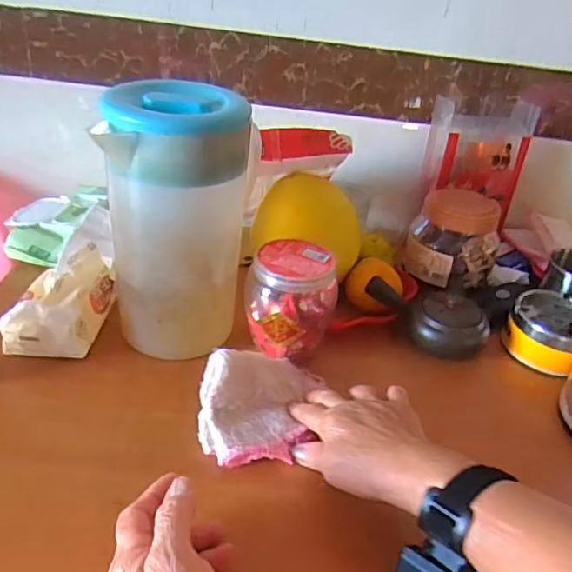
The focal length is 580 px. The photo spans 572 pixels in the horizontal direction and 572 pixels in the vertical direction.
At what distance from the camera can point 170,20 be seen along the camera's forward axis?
0.79m

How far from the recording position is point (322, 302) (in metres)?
0.61

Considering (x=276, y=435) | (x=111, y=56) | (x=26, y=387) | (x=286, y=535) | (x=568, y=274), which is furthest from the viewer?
(x=111, y=56)

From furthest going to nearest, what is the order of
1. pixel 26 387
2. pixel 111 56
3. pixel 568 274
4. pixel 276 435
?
pixel 111 56 → pixel 568 274 → pixel 26 387 → pixel 276 435

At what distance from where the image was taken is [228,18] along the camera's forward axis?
78.5cm

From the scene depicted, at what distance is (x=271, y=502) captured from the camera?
1.594ft

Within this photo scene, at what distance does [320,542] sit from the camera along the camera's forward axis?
18.00 inches

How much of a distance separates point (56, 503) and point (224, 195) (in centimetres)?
30.3

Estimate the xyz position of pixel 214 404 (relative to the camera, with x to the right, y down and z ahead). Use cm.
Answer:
(-6.5, 10.8, 52.6)

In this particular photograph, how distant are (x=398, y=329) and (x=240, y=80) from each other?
1.372 feet

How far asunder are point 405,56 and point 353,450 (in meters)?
0.58

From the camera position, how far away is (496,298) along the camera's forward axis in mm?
747

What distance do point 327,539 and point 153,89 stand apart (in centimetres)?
41.7

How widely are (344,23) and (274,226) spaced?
1.058 feet

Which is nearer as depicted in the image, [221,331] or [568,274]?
[221,331]

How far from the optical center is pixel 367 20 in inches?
30.88

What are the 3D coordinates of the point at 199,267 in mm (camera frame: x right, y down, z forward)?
(-84, -18, 563)

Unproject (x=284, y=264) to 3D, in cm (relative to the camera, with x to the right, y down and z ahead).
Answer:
(-0.1, -2.1, 58.0)

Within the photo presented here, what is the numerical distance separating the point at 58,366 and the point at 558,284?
2.032 ft

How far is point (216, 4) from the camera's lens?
77.6 centimetres

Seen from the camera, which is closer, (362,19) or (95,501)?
(95,501)

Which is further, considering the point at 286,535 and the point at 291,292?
the point at 291,292

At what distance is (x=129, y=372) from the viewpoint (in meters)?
0.61
